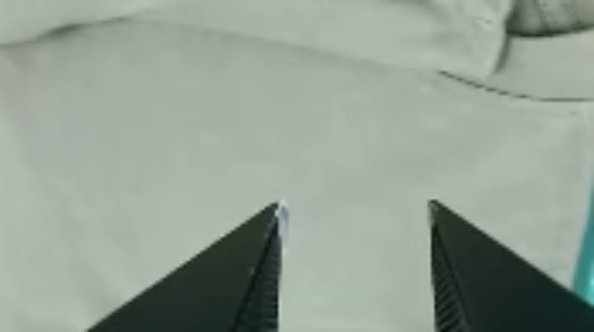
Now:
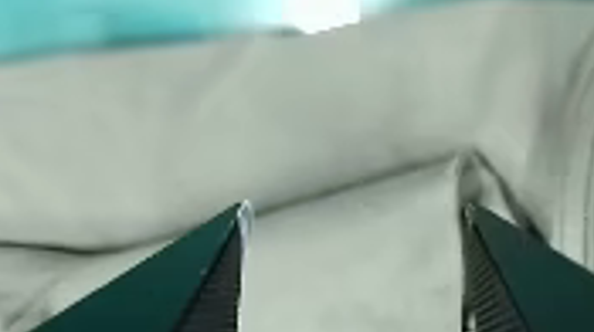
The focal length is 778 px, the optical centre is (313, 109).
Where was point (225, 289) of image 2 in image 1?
on the gripper
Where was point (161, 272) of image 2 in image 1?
on the gripper
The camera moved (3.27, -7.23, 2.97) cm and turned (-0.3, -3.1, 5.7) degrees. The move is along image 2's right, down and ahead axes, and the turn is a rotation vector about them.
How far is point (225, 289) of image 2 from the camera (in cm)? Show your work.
Same point in image 1: it moves with the camera, so can't triangulate
Depth: about 14.9 cm
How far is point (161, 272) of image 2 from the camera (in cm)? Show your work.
Same point in image 1: it moves with the camera, so can't triangulate
Depth: about 13.0 cm
